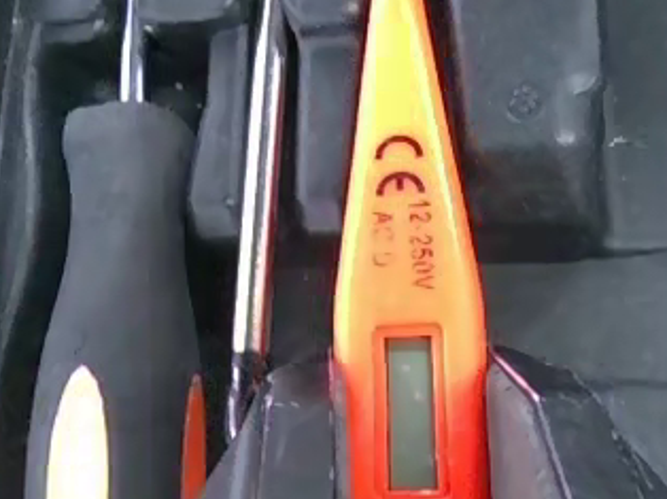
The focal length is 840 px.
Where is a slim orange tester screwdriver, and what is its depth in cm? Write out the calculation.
Pixel: (411, 340)
Opposite edges: (335, 338), (485, 332)
Span in pixels = sqrt((485 - 335)**2 + (338 - 332)**2) = 150 px
Real span ~ 1.6 cm
Distance = focal length * real span / span in pixels = 840 * 1.6 / 150 = 9.0 cm
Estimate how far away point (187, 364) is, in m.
0.115
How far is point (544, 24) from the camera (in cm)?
10.6
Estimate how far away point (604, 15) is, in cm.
11.9
